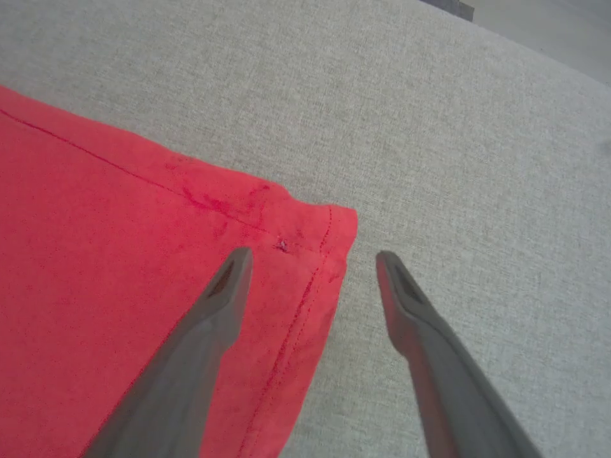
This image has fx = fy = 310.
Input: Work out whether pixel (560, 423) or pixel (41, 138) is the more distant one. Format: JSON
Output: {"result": "pixel (560, 423)"}
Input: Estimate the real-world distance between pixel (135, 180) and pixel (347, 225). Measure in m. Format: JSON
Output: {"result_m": 0.104}
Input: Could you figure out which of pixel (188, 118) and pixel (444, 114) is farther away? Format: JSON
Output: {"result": "pixel (444, 114)"}
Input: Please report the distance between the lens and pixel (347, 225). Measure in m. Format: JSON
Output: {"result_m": 0.158}
